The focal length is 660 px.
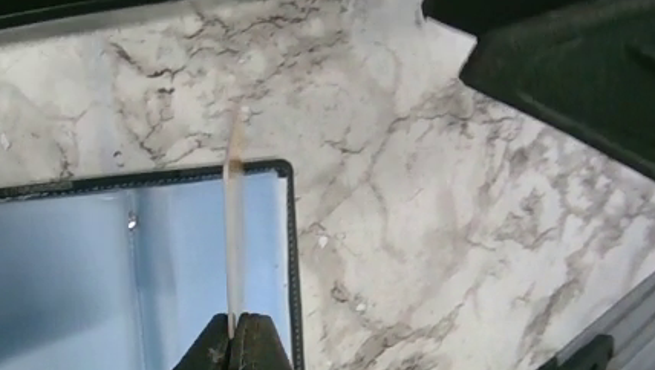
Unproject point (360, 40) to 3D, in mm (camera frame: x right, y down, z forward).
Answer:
(15, -68, 326)

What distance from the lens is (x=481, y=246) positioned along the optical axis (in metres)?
0.419

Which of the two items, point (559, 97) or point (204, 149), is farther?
point (204, 149)

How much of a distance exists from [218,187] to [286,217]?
0.127 ft

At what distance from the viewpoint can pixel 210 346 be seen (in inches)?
4.56

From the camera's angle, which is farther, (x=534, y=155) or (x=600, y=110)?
(x=534, y=155)

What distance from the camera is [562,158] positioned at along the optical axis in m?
0.501

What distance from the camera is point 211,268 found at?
0.815ft

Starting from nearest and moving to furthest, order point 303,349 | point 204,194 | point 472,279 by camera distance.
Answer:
point 204,194
point 303,349
point 472,279

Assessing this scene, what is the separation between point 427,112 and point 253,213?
0.467 ft

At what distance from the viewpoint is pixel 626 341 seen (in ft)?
2.012

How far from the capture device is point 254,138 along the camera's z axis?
0.277 m

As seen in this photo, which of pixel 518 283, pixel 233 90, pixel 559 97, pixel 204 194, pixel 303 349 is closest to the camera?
pixel 559 97

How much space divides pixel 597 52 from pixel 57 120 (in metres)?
0.159

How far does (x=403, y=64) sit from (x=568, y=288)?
26.3 cm

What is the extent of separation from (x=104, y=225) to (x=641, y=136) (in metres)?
0.161

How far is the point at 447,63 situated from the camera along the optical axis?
1.257 ft

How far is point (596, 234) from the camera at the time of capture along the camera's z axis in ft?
1.820

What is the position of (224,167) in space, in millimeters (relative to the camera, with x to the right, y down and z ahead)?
(-41, -7, 261)

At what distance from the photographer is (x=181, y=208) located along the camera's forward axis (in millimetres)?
241

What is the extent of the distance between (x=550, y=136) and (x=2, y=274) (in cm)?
39.3

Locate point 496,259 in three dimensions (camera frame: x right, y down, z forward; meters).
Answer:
(0.108, 0.048, 0.435)
